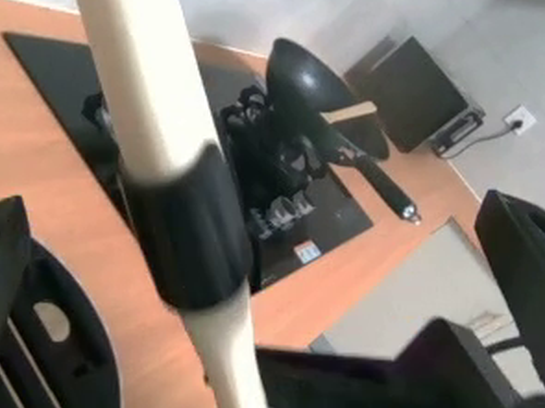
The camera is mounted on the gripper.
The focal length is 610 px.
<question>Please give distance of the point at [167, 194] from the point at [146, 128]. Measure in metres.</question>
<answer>0.012 m</answer>
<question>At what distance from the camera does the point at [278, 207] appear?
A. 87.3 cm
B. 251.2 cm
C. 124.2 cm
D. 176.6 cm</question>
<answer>A</answer>
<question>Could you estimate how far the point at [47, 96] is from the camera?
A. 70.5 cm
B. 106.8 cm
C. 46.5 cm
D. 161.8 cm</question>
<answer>A</answer>
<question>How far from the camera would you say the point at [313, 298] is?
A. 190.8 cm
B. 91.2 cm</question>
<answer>B</answer>
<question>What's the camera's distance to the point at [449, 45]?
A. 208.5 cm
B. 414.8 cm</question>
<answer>A</answer>
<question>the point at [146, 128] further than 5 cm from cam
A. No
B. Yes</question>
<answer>B</answer>
